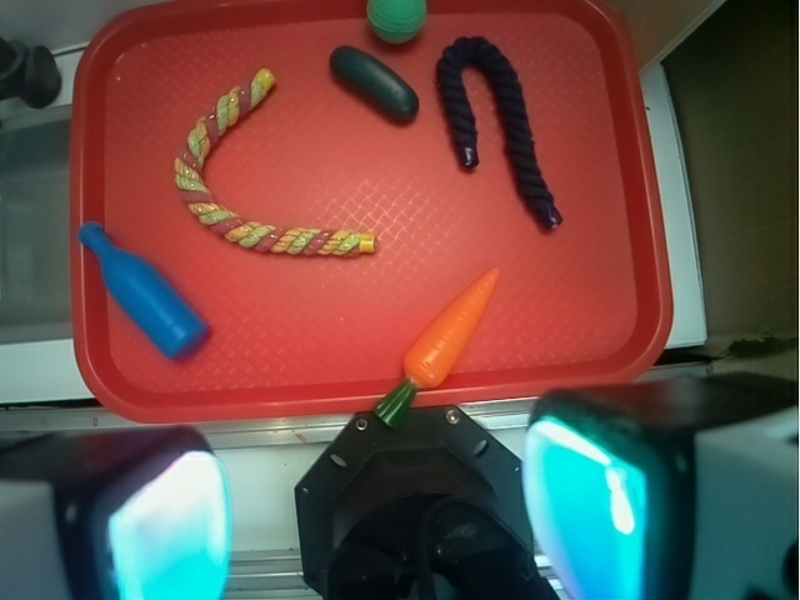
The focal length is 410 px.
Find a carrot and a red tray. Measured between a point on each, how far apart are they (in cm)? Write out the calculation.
Carrot: pixel (453, 331), depth ~ 27.3 cm
Red tray: pixel (111, 376), depth ~ 27.7 cm
Difference in the image plane ~ 23.6 cm
Depth difference = 27.7 - 27.3 = 0.4 cm
Distance = sqrt(difference in the image plane**2 + depth difference**2) = sqrt(23.6**2 + 0.4**2) = 23.6 cm
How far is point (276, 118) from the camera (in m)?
0.294
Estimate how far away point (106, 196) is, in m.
0.290
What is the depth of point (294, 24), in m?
0.297
